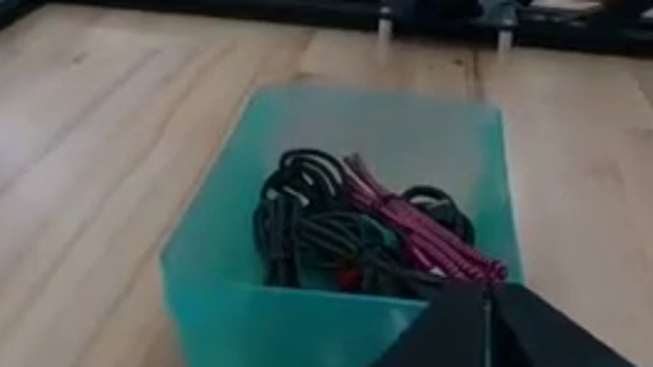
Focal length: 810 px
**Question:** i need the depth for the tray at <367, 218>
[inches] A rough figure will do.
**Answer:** 15 inches

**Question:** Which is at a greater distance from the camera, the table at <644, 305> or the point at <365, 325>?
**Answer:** the table at <644, 305>

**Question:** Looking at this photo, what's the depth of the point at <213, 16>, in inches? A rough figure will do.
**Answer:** 30 inches

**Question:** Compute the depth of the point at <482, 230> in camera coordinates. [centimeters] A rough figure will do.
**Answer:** 39 centimeters

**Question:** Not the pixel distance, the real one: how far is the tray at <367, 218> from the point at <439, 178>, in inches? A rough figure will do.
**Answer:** 3 inches

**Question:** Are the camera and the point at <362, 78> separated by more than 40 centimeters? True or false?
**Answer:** true

